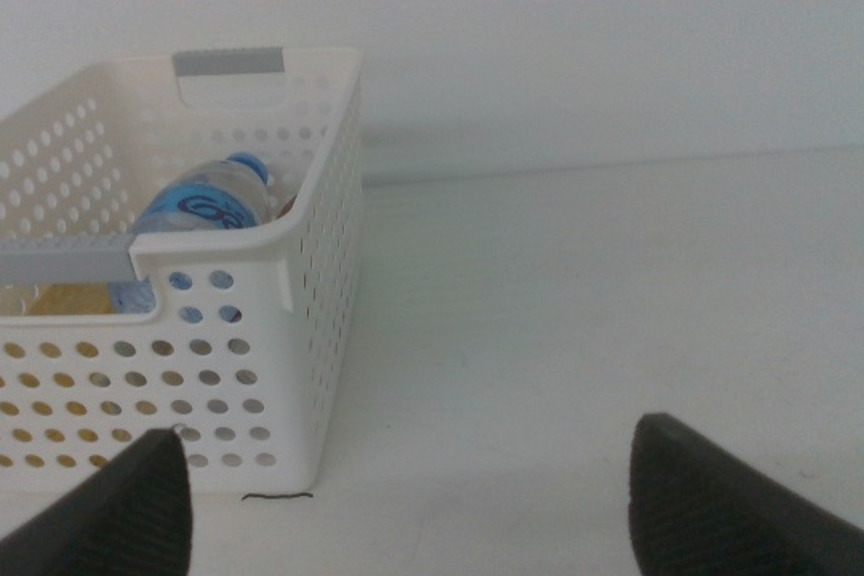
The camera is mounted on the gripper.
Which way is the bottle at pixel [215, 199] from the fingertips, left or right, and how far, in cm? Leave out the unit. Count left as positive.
9.1
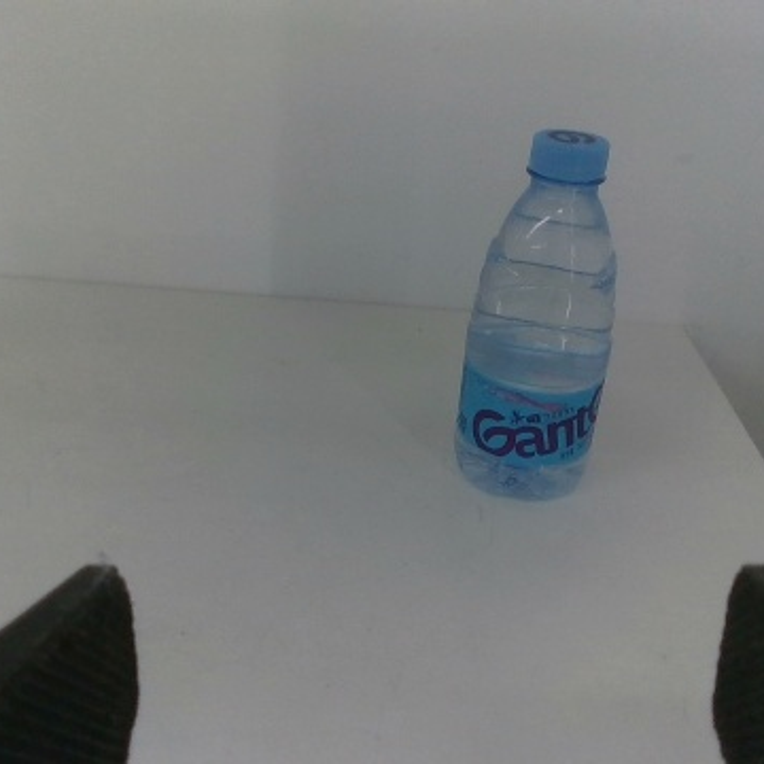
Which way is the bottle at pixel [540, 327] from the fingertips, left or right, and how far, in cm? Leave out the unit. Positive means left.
-6.2
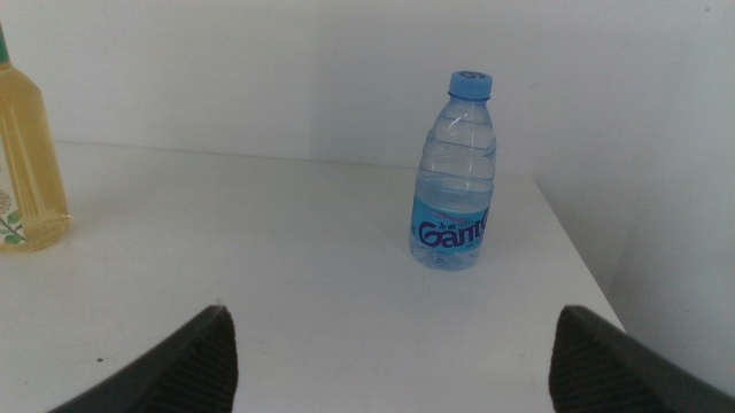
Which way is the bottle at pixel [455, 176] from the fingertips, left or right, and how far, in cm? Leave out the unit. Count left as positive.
-6.3
